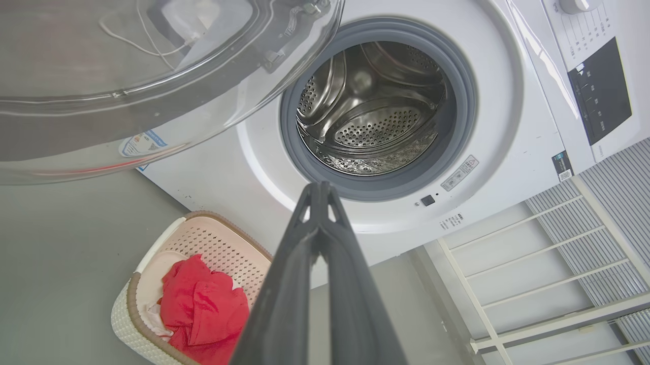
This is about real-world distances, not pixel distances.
direct distance pixel (x=54, y=322)–pixel (x=400, y=222) ... 25.1 in
sensor-to-pixel (x=130, y=246) distance ... 19.5 in
deeper of pixel (x=275, y=226) and pixel (x=54, y=322) ... pixel (x=275, y=226)
pixel (x=510, y=166)/pixel (x=400, y=222) farther from lens ... pixel (x=400, y=222)
d(pixel (x=69, y=199), pixel (x=258, y=120)) ... 15.3 in
camera range to pixel (x=258, y=120) ... 18.5 in
measured depth of pixel (x=69, y=199) ... 17.9 in
